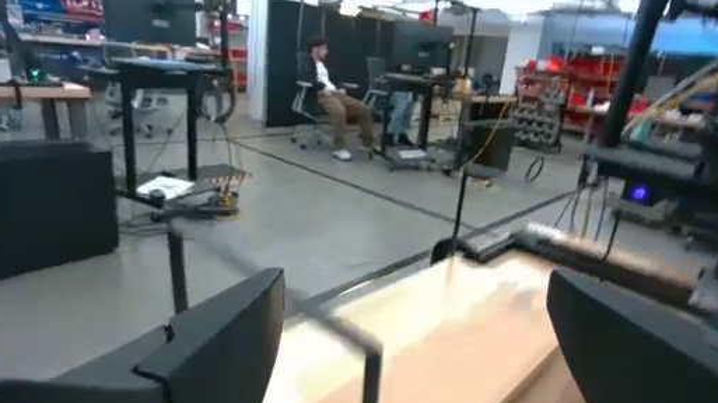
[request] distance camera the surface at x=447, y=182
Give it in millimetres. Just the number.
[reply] 3997
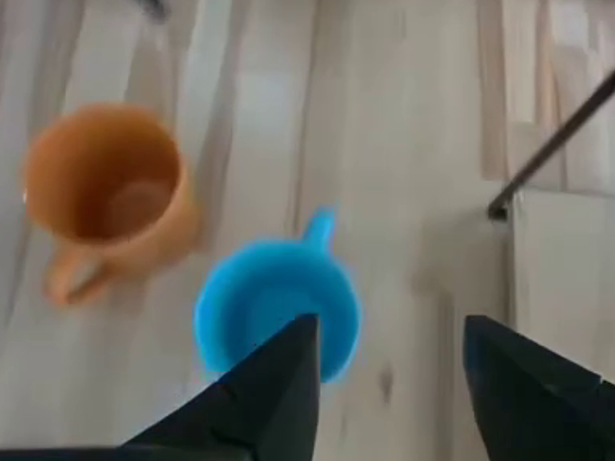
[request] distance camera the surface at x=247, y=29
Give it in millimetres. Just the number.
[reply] 442
